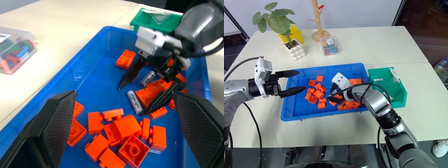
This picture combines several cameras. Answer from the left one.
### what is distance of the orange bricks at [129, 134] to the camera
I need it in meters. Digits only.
0.190

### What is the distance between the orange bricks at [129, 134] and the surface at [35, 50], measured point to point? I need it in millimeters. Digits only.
329

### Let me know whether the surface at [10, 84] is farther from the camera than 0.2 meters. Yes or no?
yes

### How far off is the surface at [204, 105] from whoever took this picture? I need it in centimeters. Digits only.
7.1

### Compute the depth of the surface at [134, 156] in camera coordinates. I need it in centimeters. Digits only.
17.9

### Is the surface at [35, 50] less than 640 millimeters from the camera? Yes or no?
yes

